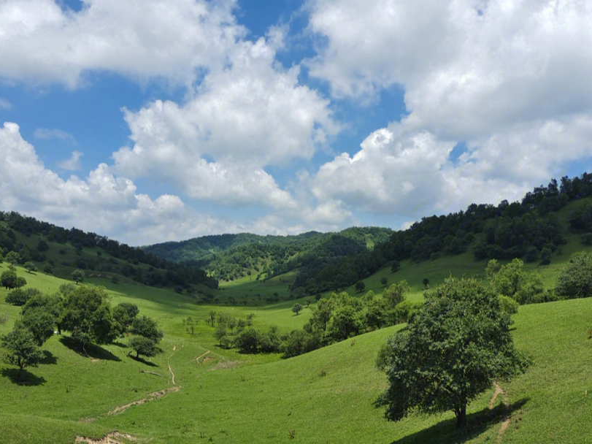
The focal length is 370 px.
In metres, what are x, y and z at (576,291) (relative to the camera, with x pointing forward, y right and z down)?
(73.47, 55.96, 13.76)

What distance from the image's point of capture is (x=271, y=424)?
135 feet

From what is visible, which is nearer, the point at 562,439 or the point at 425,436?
the point at 562,439

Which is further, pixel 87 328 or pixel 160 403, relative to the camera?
pixel 87 328

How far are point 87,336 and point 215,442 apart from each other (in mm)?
43666

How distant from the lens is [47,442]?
30.5 m

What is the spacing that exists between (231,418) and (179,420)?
5.98 meters

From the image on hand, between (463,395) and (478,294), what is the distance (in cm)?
738

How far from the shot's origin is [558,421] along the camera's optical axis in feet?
77.1

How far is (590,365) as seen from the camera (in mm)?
31048

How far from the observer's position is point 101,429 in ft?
120

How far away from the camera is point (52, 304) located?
76571 millimetres

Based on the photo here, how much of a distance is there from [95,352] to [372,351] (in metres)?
51.2

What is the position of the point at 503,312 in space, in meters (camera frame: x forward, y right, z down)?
(27.91, 15.71, 6.82)

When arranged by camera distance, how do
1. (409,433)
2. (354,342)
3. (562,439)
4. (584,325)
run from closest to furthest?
(562,439)
(409,433)
(584,325)
(354,342)

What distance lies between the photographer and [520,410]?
27356 mm

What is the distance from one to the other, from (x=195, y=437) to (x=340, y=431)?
593 inches

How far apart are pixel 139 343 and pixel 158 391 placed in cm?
2017

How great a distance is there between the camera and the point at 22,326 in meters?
55.6

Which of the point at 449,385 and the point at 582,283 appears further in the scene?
the point at 582,283

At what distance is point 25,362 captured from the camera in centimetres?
5100

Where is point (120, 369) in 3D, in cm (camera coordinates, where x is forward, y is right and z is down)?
(6566, -3105, 2607)

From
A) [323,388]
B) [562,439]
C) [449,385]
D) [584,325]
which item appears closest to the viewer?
[562,439]
